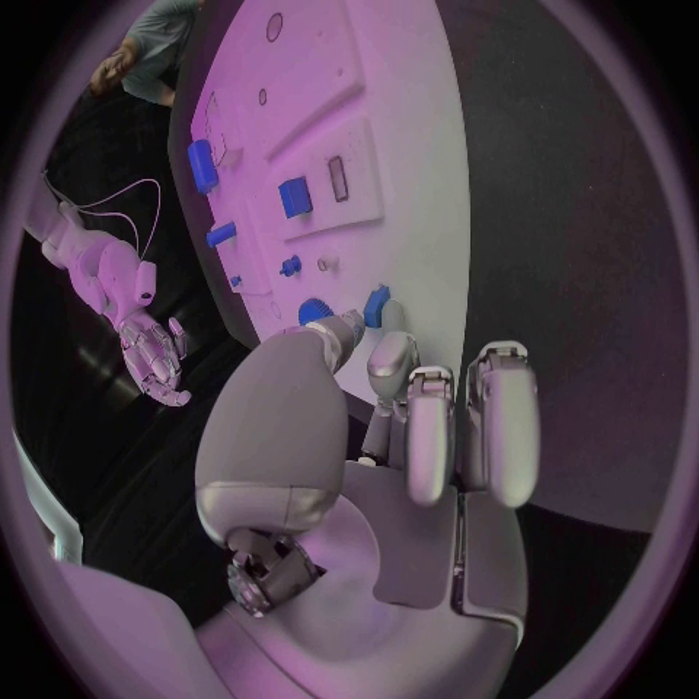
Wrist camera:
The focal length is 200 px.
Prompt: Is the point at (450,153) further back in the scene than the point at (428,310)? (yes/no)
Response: No

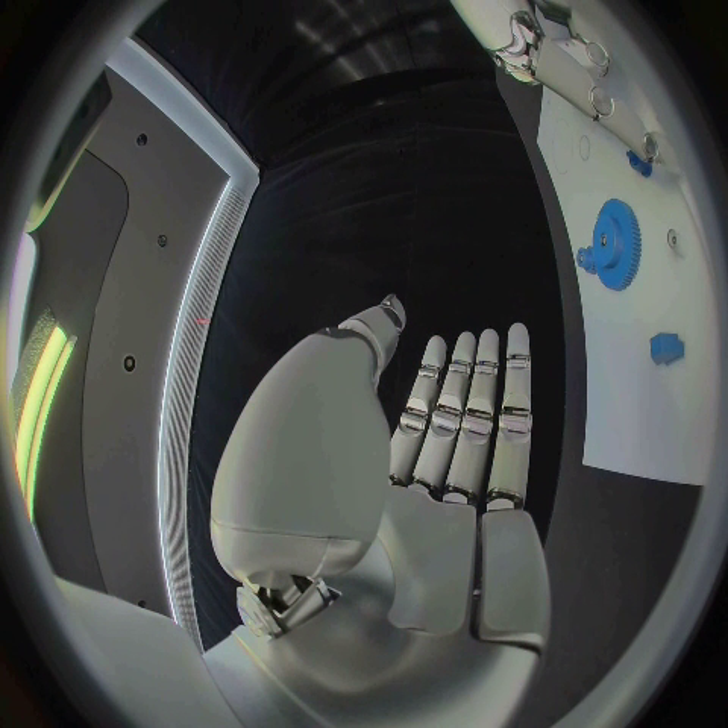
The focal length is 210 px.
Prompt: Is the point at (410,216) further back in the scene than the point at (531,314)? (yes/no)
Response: Yes

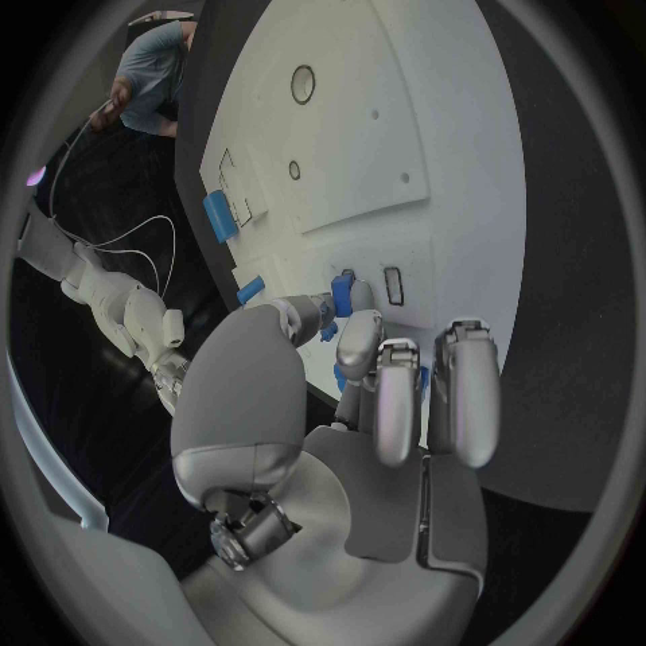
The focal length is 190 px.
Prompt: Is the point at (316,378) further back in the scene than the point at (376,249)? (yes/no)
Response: Yes

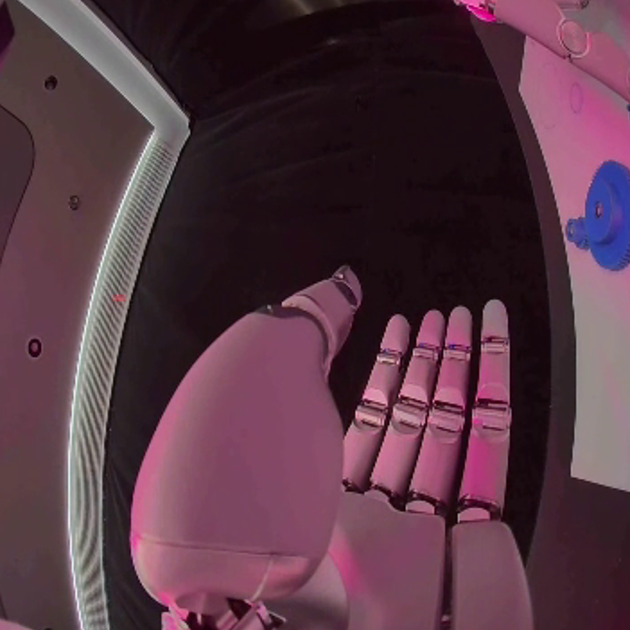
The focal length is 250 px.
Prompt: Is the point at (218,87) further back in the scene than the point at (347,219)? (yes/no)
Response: Yes

